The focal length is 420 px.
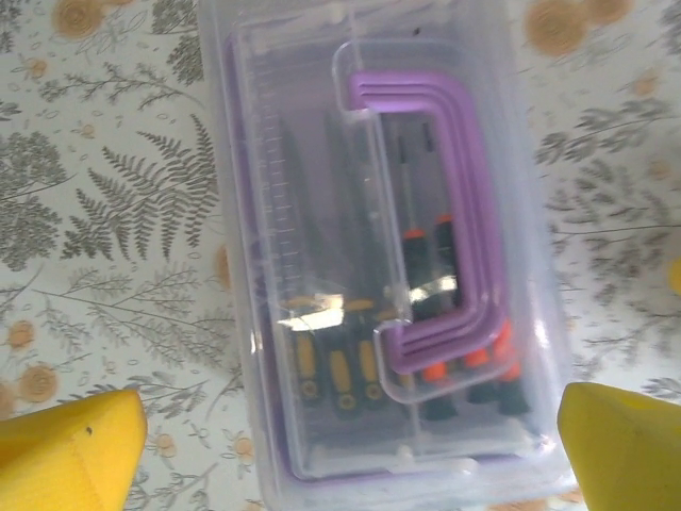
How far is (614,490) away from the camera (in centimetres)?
7.6

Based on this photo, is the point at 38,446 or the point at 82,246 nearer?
the point at 38,446

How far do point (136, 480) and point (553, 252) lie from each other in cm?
34.2

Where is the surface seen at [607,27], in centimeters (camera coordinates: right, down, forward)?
(19.4, -16.9, 30.3)

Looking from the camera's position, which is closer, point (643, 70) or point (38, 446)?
point (38, 446)

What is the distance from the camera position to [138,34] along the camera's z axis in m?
0.32

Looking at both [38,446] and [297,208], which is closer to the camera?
[38,446]

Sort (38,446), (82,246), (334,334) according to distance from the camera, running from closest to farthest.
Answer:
(38,446) < (334,334) < (82,246)

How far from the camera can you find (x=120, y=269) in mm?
306

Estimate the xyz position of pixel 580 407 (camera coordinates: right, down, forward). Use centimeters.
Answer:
(4.9, 3.2, 8.6)

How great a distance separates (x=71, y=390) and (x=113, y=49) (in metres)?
0.26

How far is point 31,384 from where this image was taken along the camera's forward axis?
0.997 feet

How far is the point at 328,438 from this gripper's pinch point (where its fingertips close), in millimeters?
205

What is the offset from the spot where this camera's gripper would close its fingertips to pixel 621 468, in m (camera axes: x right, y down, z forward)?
(0.048, 0.004, -0.020)

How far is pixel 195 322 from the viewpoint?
30.2 cm

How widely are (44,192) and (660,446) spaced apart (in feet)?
1.25

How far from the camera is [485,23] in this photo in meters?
0.31

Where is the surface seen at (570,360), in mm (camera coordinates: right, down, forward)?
(160, 73, 289)

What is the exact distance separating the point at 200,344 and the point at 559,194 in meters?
0.28

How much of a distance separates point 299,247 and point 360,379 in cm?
10.2

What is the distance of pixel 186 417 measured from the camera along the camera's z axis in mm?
298

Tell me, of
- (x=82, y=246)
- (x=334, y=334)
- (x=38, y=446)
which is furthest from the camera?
(x=82, y=246)

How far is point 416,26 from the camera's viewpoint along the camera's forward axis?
1.011 feet

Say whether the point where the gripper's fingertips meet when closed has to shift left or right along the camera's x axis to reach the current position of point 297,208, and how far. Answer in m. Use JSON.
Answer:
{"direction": "left", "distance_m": 0.036}

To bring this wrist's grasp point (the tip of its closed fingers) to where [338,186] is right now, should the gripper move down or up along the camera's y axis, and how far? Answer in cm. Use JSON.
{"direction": "up", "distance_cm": 8.5}

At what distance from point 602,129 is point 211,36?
0.30m

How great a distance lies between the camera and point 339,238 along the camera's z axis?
29.9 centimetres
